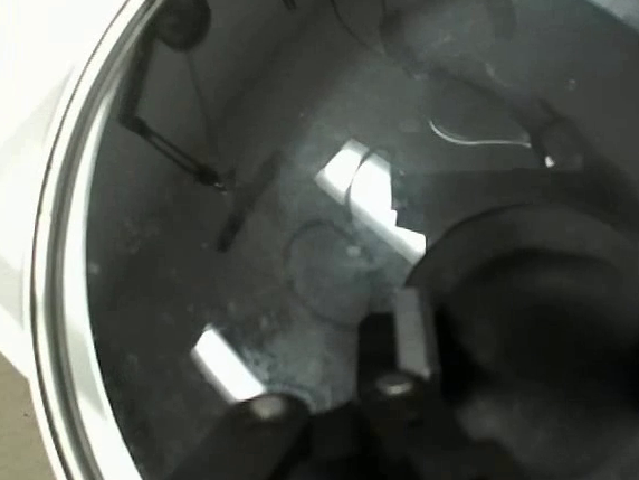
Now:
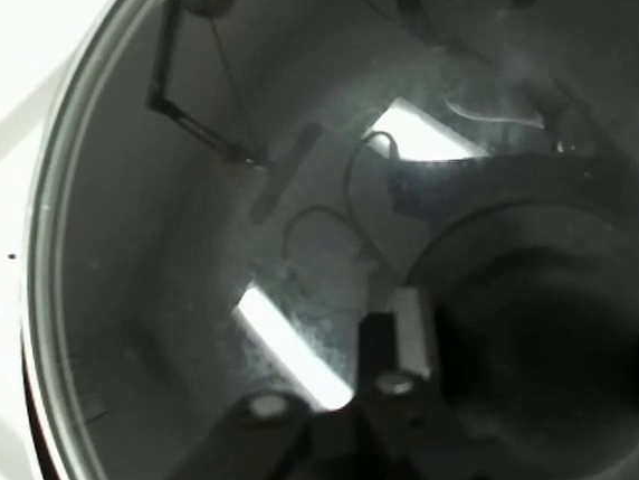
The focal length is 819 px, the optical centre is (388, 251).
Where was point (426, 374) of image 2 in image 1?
on the gripper
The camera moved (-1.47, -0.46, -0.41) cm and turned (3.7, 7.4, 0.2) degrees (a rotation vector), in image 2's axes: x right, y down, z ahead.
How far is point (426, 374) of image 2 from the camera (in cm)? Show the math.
In image 1: it moves with the camera, so can't triangulate
Estimated depth ≈ 12.9 cm
